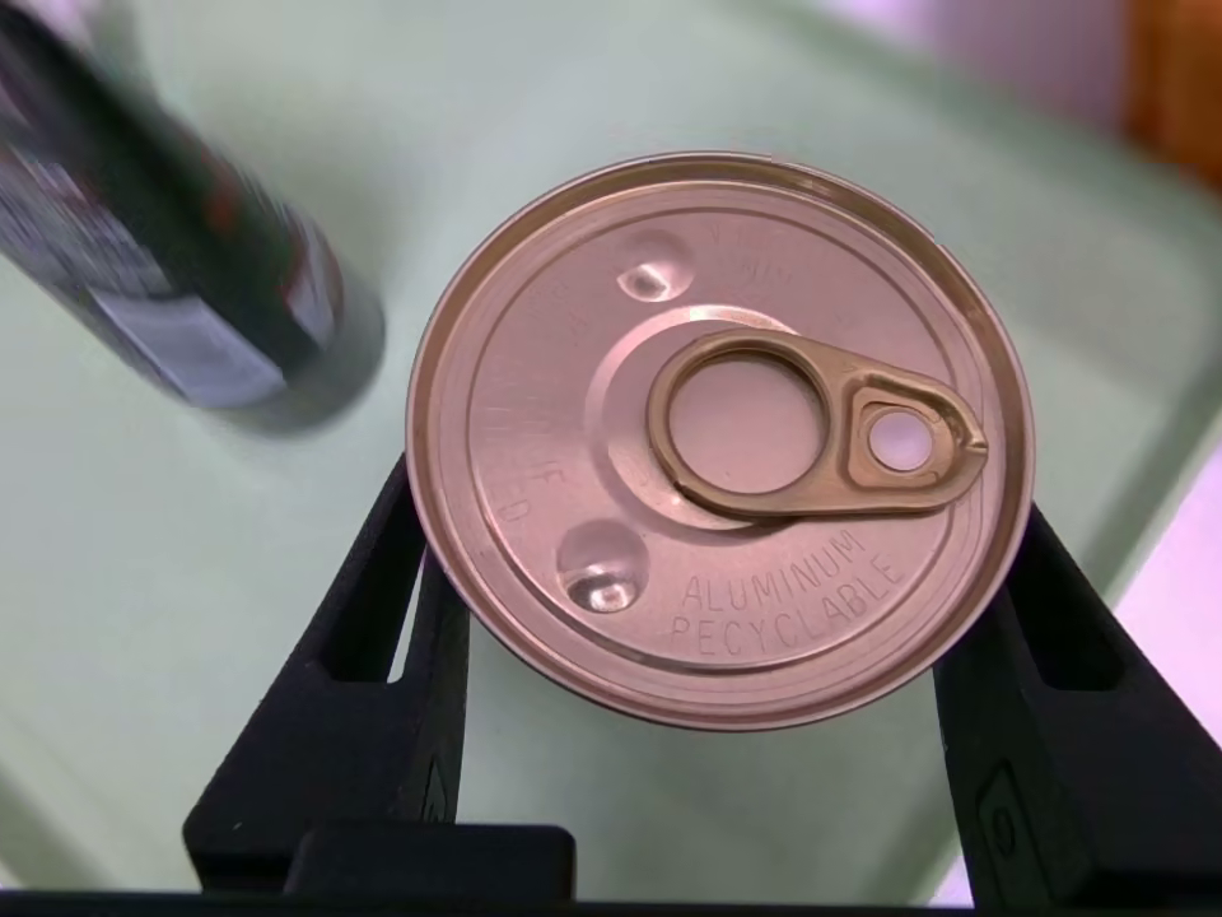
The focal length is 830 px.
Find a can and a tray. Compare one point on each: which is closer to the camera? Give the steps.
Can: pixel (718, 454), depth ~ 9.0 cm
Tray: pixel (68, 545), depth ~ 19.8 cm
Comparison: 9.0 < 19.8
Closer: can
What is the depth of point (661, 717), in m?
0.08
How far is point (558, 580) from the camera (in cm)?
8.7
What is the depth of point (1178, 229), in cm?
18.2
